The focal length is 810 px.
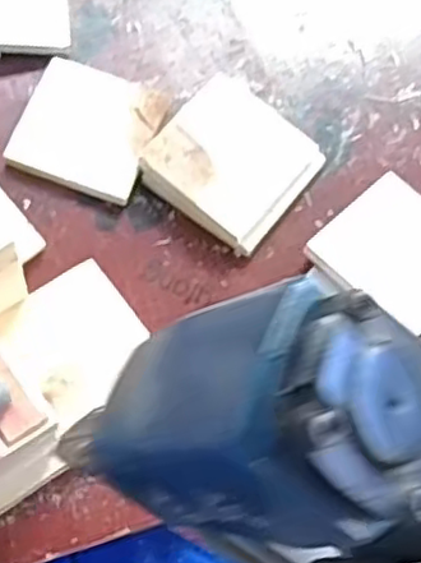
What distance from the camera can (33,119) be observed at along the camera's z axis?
559mm

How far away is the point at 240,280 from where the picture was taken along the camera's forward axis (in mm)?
543

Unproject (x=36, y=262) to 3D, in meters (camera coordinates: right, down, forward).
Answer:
(-0.117, -0.013, 0.531)

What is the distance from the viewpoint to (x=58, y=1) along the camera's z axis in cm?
60.1

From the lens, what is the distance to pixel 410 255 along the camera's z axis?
545 mm

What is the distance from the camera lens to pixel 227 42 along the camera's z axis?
61.9 centimetres

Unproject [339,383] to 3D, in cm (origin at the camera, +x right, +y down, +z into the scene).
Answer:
(3.1, 2.5, 20.2)

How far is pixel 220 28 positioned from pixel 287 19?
53 millimetres

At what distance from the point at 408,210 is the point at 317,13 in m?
0.179

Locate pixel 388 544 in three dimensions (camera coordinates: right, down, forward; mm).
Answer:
(54, 82, 253)

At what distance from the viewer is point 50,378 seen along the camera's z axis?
47.5cm

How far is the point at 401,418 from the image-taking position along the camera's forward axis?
212 millimetres

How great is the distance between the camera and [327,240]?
1.769ft

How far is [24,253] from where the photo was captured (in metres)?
0.514
